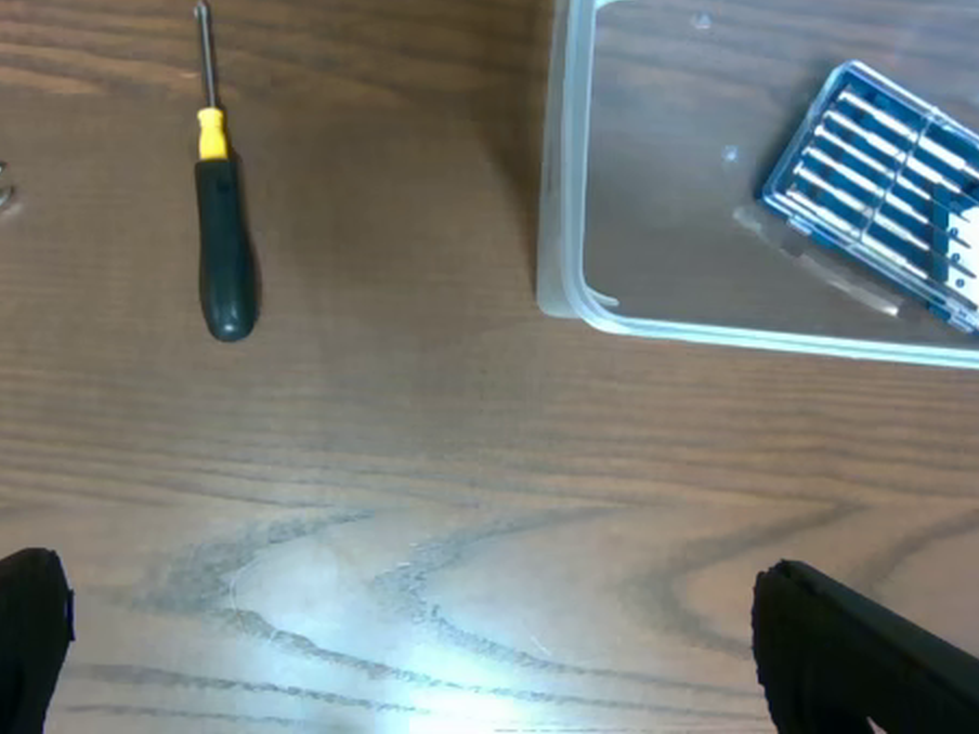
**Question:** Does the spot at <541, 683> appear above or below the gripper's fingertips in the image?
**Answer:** Below.

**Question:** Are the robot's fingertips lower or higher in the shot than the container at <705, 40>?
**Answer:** Lower.

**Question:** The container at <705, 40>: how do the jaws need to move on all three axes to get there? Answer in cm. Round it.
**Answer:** 13 centimetres to the right, then 6 centimetres up, then 28 centimetres forward.

